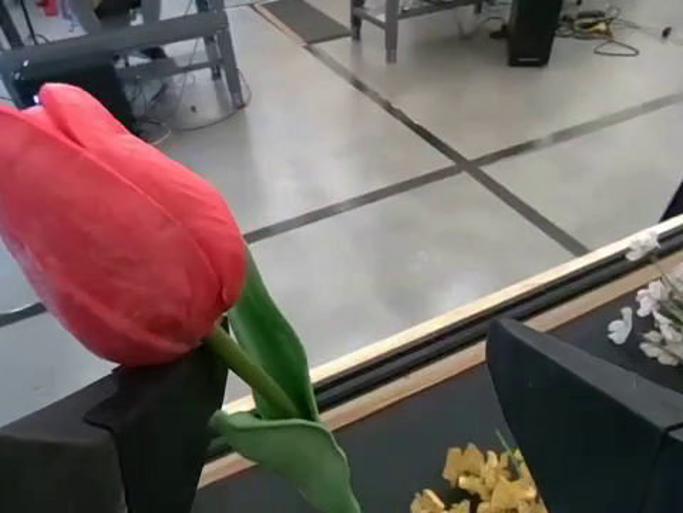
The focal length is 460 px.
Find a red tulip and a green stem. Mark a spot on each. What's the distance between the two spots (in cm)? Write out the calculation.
Red tulip: pixel (117, 228), depth ≈ 7.4 cm
Green stem: pixel (219, 341), depth ≈ 9.1 cm
Difference across the image ≈ 2.4 cm
Depth difference = 9.1 - 7.4 = 1.7 cm
Total distance = √(difference across the image² + depth difference²) = √(2.4² + 1.7²) = 2.9 cm
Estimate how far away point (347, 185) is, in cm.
228.2
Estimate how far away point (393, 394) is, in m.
0.419
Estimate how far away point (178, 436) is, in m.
0.077
